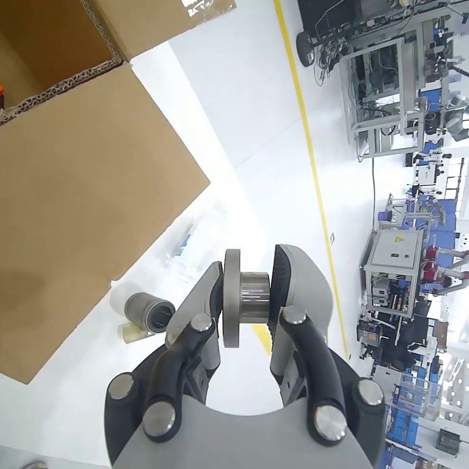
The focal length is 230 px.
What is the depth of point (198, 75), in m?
1.225
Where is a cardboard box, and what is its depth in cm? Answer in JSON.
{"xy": [62, 189], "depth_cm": 15.4}
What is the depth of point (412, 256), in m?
3.730
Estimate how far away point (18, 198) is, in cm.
13.7
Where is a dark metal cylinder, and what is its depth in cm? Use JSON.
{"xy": [146, 311], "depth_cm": 32.7}
